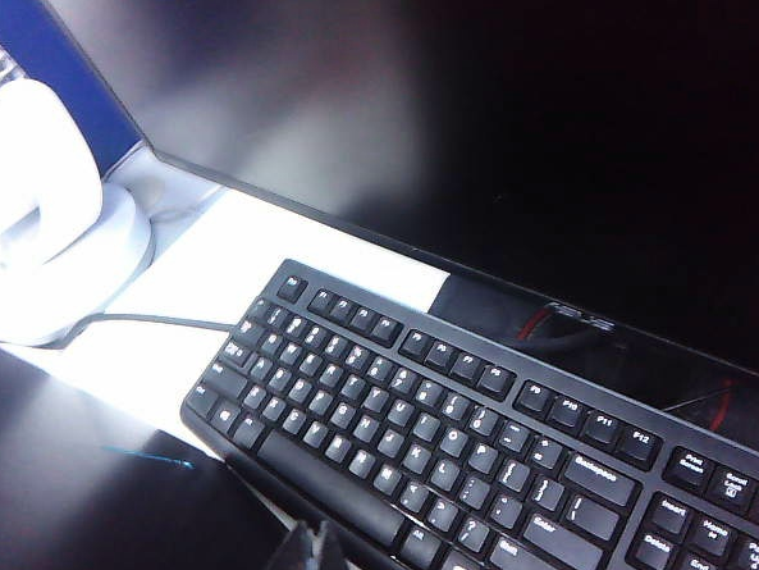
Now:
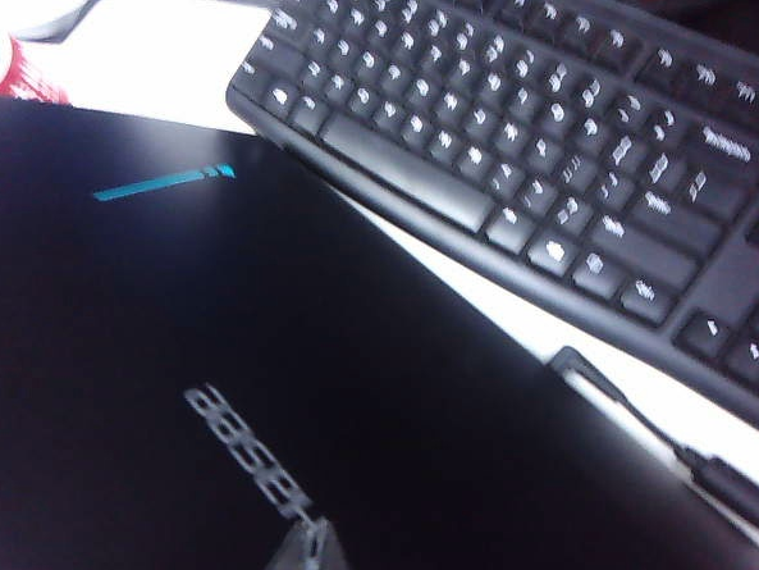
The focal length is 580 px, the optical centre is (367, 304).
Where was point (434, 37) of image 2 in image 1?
[351, 367]
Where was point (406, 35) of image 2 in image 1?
[328, 364]
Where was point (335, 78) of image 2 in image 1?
[271, 399]
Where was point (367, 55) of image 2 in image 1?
[297, 380]
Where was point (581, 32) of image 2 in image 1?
[466, 365]
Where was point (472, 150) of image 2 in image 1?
[383, 467]
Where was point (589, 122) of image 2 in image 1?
[478, 443]
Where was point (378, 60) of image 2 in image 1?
[305, 384]
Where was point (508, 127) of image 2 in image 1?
[412, 446]
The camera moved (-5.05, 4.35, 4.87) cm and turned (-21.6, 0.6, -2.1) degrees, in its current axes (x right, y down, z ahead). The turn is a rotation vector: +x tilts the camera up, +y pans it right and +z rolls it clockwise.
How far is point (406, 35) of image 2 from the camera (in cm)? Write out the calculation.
Match in image 1: (328, 364)
Lens distortion: small
Without the rotation = (328, 364) rotated by (21.6, -0.6, 2.1) degrees = (322, 139)
Shift in y = 139 - 35 = 104 px
Pixels from centre = 139 - 304 = -165 px
Depth = (focal length * move down - pixels from centre * move ahead) / shift = (580 * 4.35 - (-165) * 4.87) / 104 = (2523 - (-803.55)) / 104 = 3326.55 / 104 = 32.0 cm
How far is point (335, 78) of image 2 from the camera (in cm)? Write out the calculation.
Match in image 1: (271, 399)
Lens distortion: small
Without the rotation = (271, 399) rotated by (21.6, -0.6, 2.1) degrees = (264, 174)
Shift in y = 174 - 78 = 96 px
Pixels from centre = 174 - 304 = -130 px
Depth = (focal length * move down - pixels from centre * move ahead) / shift = (580 * 4.35 - (-130) * 4.87) / 96 = (2523 - (-633.1)) / 96 = 3156.1 / 96 = 32.9 cm
